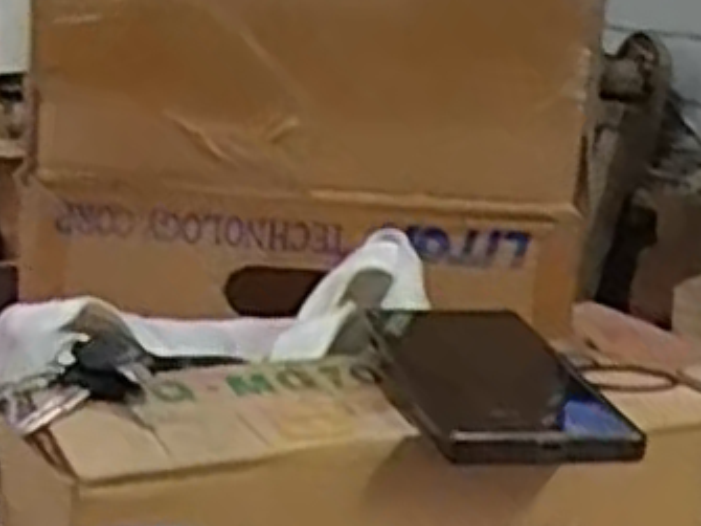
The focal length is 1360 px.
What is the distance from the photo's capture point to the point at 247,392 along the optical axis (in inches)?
22.82

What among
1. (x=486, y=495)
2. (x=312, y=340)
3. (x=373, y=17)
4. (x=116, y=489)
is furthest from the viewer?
(x=373, y=17)

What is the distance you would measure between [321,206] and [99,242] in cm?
13.1

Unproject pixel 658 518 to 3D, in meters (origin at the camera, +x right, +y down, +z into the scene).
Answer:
(0.131, 0.108, 0.579)

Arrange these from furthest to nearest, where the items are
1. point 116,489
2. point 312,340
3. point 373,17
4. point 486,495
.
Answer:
1. point 373,17
2. point 312,340
3. point 486,495
4. point 116,489

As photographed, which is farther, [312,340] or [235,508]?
[312,340]

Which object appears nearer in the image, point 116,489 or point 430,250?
point 116,489

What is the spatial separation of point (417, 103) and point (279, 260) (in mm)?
120

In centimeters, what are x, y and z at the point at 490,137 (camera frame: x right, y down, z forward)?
(7.9, -7.1, 76.3)

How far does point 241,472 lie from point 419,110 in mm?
315

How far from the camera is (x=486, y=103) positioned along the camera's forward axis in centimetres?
75.7

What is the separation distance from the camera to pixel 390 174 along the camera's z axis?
0.774m

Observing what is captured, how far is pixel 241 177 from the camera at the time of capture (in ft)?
2.543

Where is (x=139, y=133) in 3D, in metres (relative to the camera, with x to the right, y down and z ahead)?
(-0.123, -0.076, 0.797)

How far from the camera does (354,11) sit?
0.733m

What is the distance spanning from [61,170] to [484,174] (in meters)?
0.239

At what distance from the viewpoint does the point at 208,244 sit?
2.553ft

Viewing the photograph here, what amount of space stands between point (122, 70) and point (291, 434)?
33.3cm

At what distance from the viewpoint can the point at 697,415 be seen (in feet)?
1.918

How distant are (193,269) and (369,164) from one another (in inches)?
4.62

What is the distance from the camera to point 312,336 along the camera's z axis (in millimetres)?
661

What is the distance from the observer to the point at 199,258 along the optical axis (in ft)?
2.571

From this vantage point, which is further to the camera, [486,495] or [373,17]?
[373,17]
